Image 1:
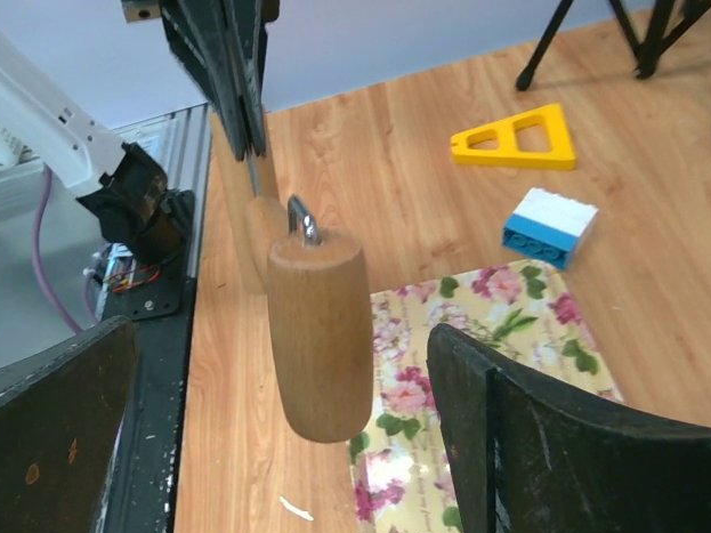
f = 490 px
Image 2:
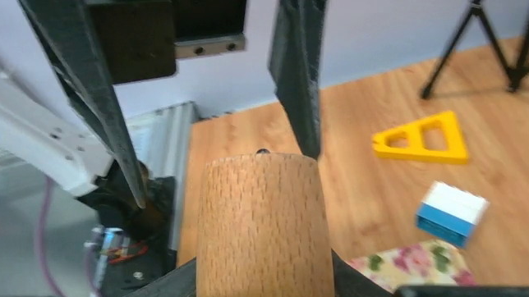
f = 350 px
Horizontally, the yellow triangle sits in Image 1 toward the right.
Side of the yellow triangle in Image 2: right.
